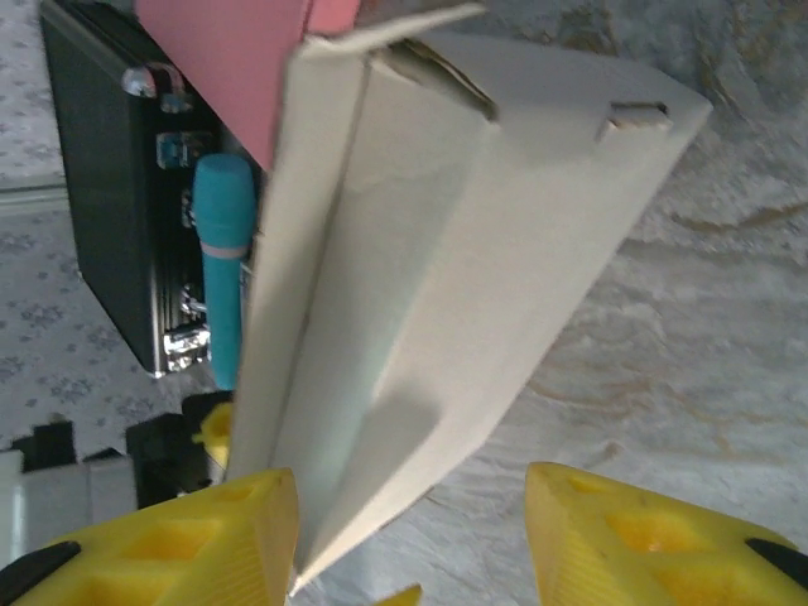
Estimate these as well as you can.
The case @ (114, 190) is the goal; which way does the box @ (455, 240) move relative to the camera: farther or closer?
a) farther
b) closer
a
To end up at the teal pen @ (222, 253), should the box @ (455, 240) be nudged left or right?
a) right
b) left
b
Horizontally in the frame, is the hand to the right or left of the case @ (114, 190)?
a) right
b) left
a
